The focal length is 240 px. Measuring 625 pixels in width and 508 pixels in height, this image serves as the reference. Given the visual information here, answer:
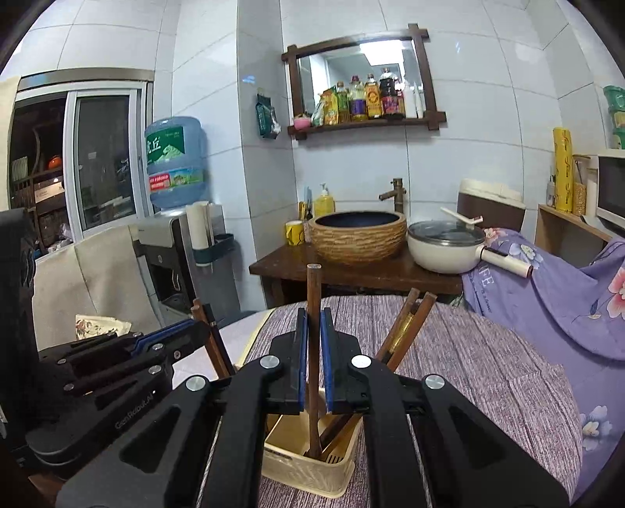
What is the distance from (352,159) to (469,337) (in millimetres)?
949

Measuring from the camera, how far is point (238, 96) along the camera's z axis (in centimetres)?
80.2

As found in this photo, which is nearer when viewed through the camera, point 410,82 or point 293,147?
point 410,82

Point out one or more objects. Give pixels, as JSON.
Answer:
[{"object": "basket", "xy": [308, 474]}]

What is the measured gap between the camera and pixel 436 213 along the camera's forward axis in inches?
39.87

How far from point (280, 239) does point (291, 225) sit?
8.7cm

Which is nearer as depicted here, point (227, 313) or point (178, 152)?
point (178, 152)

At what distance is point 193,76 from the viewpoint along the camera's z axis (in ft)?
2.786

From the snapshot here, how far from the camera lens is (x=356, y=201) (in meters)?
1.163

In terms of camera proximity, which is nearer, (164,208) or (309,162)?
(164,208)

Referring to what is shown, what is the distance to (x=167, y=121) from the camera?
2.373 feet

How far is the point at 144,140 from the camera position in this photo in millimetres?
895

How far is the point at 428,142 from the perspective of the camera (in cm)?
92.3

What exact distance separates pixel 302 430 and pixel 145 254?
1.065m

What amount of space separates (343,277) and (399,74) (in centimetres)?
98.2

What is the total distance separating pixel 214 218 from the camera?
979 millimetres

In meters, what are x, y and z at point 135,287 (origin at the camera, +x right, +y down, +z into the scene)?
(-0.845, 0.170, 0.916)

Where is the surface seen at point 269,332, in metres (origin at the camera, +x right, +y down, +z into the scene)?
(-0.094, 0.177, 0.505)
